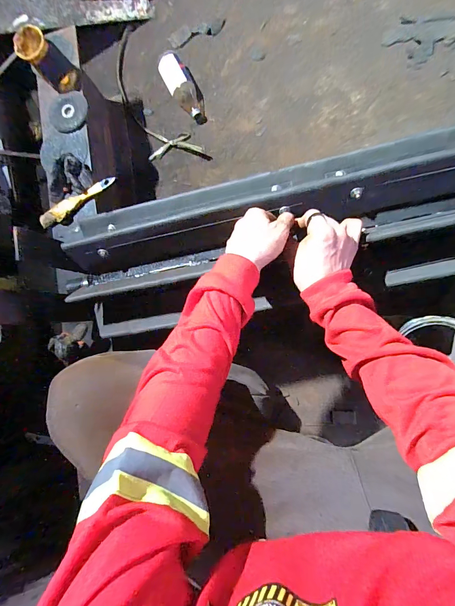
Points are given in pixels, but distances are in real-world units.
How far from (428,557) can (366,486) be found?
0.360ft

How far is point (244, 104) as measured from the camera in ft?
2.613

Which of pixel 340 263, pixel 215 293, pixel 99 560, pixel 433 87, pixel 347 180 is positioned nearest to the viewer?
pixel 99 560

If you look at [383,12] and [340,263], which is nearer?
[340,263]

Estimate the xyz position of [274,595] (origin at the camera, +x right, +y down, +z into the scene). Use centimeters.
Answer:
(3.2, 20.0, 20.9)

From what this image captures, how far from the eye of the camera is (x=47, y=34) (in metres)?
0.599

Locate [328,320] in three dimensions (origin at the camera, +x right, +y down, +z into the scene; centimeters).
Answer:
(11.9, 2.0, 36.0)

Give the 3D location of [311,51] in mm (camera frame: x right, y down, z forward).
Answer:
(210, -629, 764)

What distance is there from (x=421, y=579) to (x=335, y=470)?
0.445ft

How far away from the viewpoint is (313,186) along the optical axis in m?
0.428

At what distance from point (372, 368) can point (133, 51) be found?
1.008 metres

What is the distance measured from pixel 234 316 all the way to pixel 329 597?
23.5 cm

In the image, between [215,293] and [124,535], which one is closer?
[124,535]

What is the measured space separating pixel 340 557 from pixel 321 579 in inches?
1.06

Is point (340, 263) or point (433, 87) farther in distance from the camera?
point (433, 87)

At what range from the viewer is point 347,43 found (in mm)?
751

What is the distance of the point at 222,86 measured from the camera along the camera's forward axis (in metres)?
0.811

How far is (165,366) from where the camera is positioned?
0.971ft

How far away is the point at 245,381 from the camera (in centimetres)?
59.0

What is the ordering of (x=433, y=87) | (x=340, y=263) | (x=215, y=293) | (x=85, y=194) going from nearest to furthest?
1. (x=215, y=293)
2. (x=340, y=263)
3. (x=85, y=194)
4. (x=433, y=87)

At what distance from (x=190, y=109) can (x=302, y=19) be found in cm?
35.5

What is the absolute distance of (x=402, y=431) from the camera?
313 mm

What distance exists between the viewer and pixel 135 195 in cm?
79.6
